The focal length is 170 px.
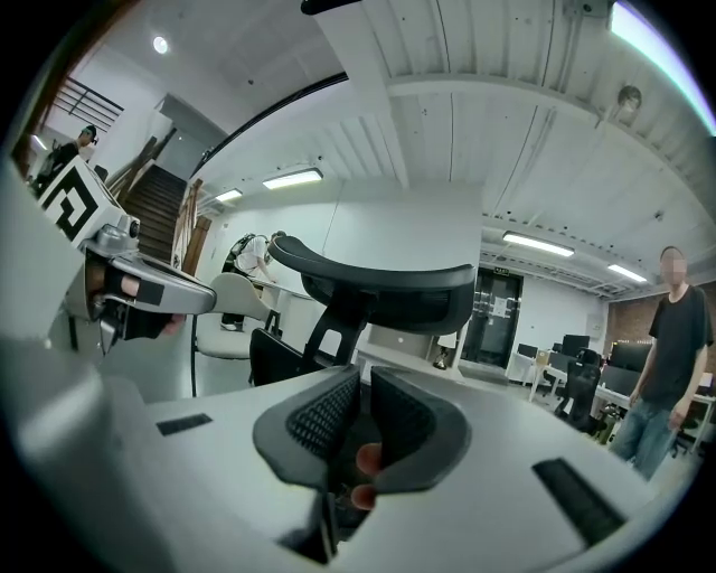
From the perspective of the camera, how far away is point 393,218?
2027mm

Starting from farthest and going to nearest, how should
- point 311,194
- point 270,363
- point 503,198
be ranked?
point 311,194 > point 503,198 > point 270,363

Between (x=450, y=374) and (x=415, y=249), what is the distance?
4.350 ft

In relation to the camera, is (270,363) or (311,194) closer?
(270,363)

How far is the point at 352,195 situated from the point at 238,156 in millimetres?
2105

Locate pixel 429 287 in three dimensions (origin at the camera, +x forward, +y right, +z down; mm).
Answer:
(150, 62, 2)

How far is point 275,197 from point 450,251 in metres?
3.360

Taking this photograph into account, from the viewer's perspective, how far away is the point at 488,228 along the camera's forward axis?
7.454 feet

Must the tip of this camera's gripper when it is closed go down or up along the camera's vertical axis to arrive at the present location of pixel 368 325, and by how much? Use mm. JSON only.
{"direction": "down", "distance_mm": 372}

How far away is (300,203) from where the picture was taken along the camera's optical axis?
269.8cm

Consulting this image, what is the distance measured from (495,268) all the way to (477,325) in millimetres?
1552

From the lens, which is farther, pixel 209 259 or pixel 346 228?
pixel 209 259

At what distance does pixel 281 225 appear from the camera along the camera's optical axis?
2.762m

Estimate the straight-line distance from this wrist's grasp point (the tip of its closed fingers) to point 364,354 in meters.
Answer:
1.417

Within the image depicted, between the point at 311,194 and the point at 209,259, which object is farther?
the point at 209,259

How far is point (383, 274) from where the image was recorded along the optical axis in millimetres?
168

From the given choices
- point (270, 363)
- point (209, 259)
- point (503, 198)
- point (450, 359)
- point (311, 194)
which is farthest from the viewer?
point (209, 259)

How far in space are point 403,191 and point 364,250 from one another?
961mm

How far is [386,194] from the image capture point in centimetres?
213.6

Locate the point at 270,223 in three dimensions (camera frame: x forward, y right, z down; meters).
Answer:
(2.909, -1.747, -1.185)

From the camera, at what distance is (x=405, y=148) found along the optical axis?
160.2 centimetres

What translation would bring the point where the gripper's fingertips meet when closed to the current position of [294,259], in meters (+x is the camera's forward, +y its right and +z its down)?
(0.101, -0.078, -0.086)

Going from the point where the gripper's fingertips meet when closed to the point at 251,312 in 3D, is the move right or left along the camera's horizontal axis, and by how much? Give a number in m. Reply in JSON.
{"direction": "left", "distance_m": 0.770}

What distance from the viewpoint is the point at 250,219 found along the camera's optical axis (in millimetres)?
3236

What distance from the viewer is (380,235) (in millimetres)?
2040

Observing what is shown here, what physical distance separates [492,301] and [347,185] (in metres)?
4.452

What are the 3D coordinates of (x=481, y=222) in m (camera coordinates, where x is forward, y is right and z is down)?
(1.644, 1.381, -0.724)
